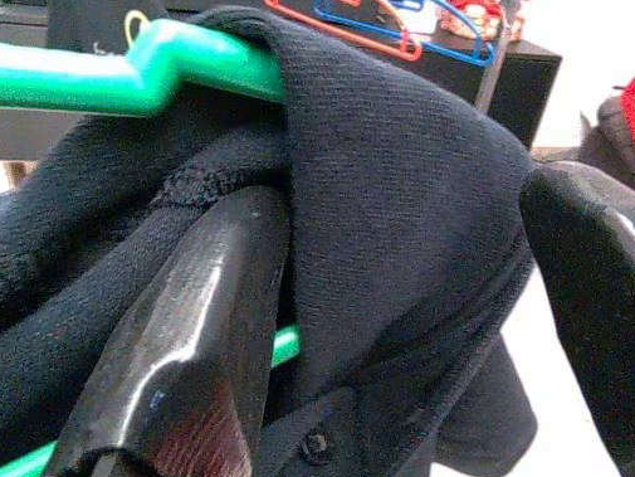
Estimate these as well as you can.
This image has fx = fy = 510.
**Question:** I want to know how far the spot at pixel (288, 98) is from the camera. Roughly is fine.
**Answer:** Maybe 9 cm.

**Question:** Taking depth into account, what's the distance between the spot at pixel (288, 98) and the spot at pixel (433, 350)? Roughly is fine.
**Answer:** They're about 8 cm apart.

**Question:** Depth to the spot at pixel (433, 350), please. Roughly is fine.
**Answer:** Around 13 cm.

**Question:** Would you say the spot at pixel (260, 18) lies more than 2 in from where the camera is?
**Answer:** yes

